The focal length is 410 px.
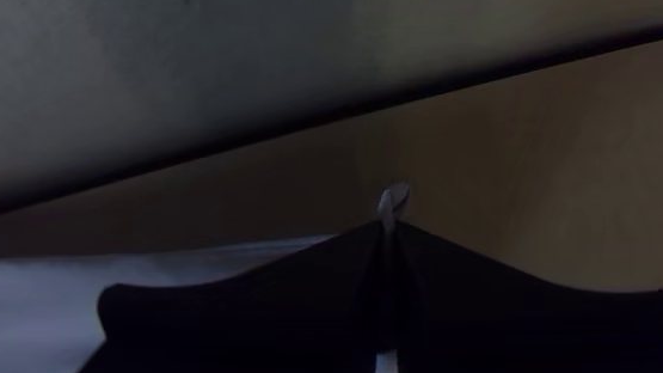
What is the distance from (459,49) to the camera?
180 millimetres

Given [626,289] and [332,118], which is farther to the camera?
[332,118]

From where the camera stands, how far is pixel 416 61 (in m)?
0.186

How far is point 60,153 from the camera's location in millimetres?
232

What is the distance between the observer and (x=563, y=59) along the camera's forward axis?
0.181 meters

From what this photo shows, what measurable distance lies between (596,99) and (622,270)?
0.278 feet

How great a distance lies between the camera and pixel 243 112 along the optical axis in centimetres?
21.3

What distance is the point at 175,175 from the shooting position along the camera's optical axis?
0.224 meters

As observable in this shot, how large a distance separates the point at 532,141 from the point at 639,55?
0.272 ft

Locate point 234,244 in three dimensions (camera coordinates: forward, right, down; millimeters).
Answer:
(199, -48, 29)

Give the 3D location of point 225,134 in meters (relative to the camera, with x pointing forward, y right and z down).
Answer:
(0.226, -0.060, -0.028)

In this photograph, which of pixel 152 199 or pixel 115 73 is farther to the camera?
pixel 152 199

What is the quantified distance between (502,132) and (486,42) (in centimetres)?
4.4

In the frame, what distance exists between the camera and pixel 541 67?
0.184 m

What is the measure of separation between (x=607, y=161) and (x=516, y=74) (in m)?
0.064

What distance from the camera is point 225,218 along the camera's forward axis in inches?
8.22

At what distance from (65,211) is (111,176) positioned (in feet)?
0.168

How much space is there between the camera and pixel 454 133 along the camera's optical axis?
0.607ft

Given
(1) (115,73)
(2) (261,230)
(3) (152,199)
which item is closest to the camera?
(1) (115,73)

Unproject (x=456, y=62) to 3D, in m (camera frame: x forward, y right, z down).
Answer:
(0.190, 0.062, -0.061)

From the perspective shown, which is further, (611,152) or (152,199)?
(152,199)

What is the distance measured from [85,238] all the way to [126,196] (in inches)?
1.83

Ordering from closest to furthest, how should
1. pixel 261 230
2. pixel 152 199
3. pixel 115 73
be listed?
pixel 115 73 → pixel 261 230 → pixel 152 199
